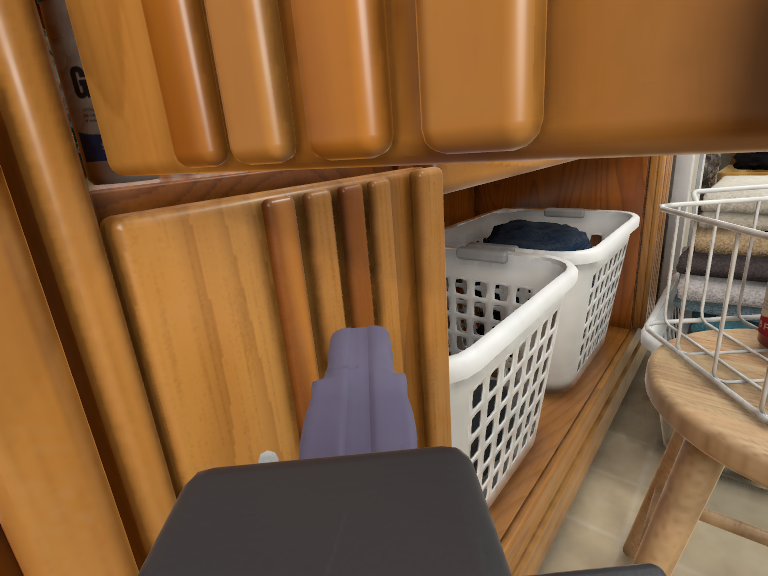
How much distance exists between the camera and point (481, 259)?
0.854m

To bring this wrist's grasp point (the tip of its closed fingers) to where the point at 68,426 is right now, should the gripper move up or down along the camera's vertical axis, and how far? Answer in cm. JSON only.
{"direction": "down", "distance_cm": 2.9}

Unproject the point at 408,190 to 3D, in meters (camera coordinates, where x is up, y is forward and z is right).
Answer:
(0.068, 0.305, 0.017)

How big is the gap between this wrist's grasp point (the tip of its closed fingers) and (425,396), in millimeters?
201

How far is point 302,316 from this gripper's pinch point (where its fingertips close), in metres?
0.078

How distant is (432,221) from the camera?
1.025 feet

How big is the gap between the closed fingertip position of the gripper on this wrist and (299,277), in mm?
78

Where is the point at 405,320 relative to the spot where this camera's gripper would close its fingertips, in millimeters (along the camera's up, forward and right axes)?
(-2, 158, 24)

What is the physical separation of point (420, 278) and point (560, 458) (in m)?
0.619

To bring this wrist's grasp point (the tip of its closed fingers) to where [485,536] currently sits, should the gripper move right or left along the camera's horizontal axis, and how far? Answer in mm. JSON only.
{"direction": "right", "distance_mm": 17}

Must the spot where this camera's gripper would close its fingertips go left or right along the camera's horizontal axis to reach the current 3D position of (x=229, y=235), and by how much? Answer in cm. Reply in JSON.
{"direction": "left", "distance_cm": 6.3}

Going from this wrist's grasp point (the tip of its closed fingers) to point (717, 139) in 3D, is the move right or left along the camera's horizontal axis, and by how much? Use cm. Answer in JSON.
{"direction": "right", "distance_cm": 4.8}

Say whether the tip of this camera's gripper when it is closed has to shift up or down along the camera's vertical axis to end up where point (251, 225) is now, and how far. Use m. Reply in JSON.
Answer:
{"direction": "up", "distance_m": 0.053}

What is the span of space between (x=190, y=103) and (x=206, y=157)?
1.2 cm

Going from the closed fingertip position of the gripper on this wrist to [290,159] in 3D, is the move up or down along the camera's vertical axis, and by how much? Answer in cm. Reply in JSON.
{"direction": "up", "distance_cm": 5.1}

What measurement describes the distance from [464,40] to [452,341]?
91.0cm

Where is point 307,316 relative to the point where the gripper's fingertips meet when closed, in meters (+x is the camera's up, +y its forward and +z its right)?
(0.007, 0.072, -0.033)

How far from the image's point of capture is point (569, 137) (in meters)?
0.060

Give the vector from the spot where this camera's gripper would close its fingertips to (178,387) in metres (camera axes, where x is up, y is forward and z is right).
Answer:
(-0.022, 0.028, -0.083)

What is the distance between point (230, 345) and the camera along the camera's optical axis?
0.212m
